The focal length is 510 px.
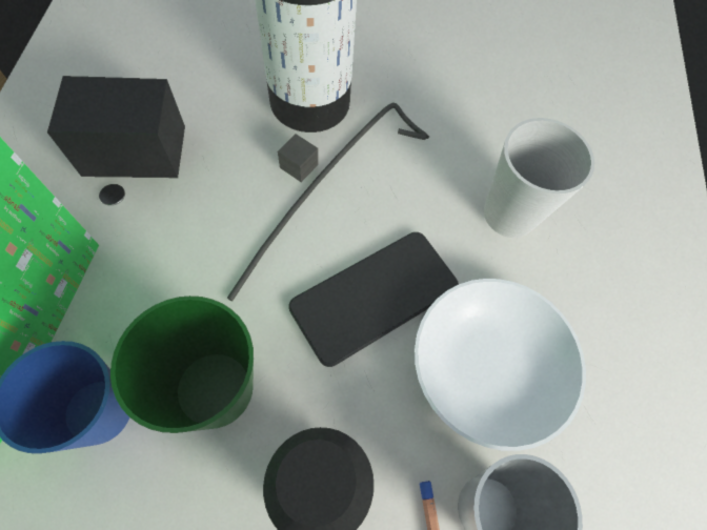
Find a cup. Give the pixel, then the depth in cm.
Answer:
(56, 400), 39.9 cm

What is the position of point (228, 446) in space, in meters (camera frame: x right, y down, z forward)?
(-0.100, 0.146, 0.410)

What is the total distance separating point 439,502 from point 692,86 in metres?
1.66

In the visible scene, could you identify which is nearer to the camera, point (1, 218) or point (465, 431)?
point (1, 218)

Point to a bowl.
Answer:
(500,364)

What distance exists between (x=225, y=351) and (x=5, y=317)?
0.16 metres

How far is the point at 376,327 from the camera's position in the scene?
0.45 metres

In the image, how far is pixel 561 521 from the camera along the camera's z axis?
0.34 metres

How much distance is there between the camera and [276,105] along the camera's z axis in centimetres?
52.6

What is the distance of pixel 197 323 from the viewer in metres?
0.38

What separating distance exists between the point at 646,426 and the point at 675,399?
0.04 metres

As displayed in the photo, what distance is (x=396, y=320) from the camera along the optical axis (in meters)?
0.45

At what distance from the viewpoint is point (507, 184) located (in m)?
0.43

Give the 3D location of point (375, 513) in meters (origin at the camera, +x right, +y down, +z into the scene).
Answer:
(0.017, 0.194, 0.395)

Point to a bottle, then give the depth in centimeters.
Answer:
(318, 482), 19.0 centimeters

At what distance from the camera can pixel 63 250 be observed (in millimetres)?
425

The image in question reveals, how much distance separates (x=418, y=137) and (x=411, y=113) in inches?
1.45

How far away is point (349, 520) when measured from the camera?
0.25 meters

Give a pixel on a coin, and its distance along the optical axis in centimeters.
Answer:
[112, 195], 49.6 centimeters
